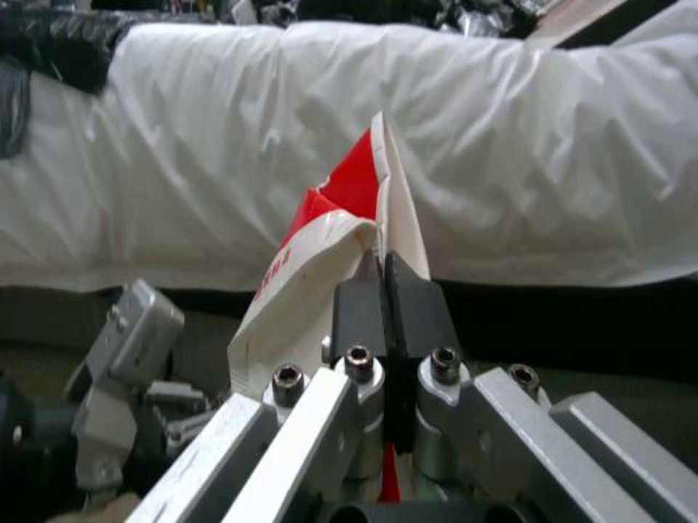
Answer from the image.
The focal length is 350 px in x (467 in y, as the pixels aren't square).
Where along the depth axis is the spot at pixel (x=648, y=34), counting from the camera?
The camera is 0.429 m from the spot at pixel (x=648, y=34).
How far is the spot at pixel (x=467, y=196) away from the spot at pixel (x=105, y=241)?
I get 0.491 m.
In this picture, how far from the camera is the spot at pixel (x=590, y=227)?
The depth is 0.410 m.
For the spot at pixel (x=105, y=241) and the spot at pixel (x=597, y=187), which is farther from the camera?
That's the spot at pixel (x=105, y=241).
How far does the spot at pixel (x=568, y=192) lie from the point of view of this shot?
Roughly 0.403 m.
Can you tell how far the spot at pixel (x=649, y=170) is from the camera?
It's roughly 0.380 m from the lens.
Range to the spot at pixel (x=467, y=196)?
Its depth is about 0.413 m.
